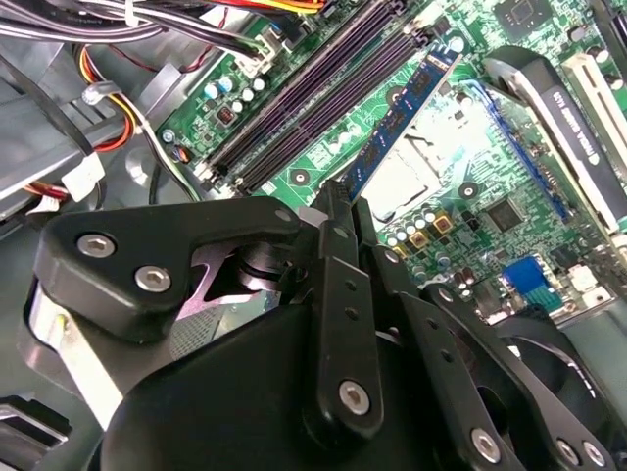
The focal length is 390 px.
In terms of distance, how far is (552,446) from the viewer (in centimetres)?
7.9

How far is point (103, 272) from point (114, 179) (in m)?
0.232

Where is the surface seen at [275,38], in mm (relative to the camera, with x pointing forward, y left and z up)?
(199, 19, 100)

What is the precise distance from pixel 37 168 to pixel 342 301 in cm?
14.3

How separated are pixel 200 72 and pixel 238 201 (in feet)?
0.499

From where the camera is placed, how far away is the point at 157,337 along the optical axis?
0.074m

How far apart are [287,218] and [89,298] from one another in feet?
0.198

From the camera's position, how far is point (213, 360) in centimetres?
6.8

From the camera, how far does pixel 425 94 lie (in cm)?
14.8

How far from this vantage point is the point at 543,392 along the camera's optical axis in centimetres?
9.5

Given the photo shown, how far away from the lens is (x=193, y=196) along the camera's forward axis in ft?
0.847

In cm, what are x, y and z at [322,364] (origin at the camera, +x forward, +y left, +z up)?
(6.8, -0.2, -2.3)

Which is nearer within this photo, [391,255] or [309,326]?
[309,326]

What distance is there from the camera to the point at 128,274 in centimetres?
7.2

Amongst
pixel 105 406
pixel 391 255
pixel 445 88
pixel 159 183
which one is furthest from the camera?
pixel 159 183

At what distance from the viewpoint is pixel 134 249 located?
0.255 ft

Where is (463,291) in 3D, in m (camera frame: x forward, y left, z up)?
(0.280, -0.109, -0.043)

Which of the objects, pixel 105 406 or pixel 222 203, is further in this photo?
pixel 222 203

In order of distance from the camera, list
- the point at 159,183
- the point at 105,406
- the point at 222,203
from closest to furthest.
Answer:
1. the point at 105,406
2. the point at 222,203
3. the point at 159,183

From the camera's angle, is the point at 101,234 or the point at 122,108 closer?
the point at 101,234

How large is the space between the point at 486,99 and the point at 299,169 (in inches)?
4.43

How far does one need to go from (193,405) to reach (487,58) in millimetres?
186

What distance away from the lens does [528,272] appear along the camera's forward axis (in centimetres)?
25.5
